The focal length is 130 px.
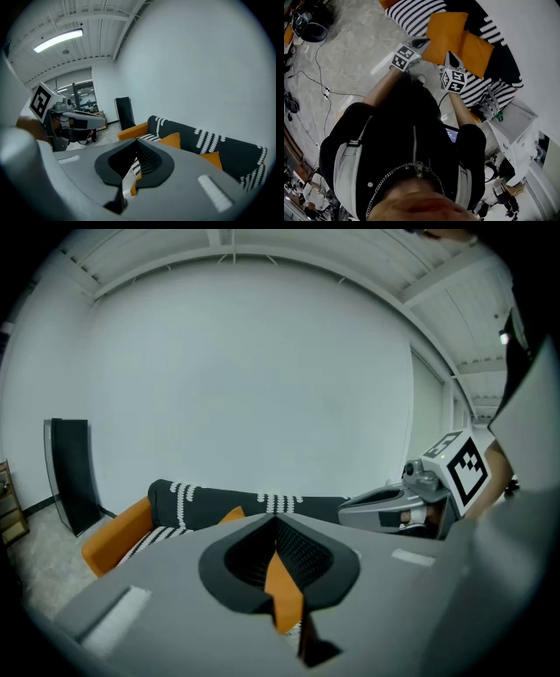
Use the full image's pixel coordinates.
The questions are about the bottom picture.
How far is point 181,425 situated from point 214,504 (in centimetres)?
53.8

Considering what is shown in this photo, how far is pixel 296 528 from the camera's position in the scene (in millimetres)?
83

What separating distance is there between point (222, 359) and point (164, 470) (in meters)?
0.834

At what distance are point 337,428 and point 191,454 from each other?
3.265ft

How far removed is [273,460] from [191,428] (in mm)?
562

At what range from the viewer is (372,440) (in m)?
0.944

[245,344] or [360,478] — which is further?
[360,478]

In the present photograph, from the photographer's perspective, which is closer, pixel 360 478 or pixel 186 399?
pixel 186 399

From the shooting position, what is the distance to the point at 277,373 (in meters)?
0.763

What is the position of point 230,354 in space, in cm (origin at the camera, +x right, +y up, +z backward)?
(-30.9, 62.1, -69.7)

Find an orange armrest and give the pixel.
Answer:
(113, 534)

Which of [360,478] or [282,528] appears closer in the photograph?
[282,528]

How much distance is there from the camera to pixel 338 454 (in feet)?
2.989

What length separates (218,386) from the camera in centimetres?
72.3

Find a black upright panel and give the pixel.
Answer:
(72,470)

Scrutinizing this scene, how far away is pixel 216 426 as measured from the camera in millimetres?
758

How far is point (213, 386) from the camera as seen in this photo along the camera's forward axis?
717 mm

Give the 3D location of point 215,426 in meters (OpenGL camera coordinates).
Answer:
(-0.391, 0.160, -0.758)

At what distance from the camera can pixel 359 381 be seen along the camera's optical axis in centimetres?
84.9
